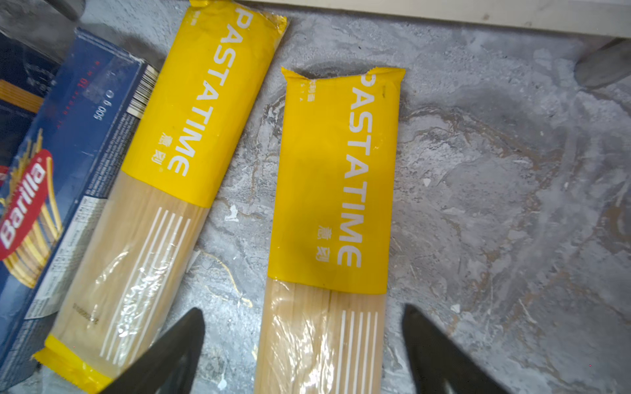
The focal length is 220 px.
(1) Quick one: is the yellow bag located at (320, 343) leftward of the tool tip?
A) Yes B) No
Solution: B
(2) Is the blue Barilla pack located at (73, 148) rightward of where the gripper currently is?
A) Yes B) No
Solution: B
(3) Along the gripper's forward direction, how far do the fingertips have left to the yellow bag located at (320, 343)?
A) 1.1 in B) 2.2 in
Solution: A
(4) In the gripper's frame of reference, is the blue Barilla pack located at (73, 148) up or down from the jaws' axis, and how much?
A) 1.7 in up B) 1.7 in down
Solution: A
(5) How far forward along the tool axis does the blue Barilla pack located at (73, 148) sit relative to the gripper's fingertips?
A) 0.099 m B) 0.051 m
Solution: A
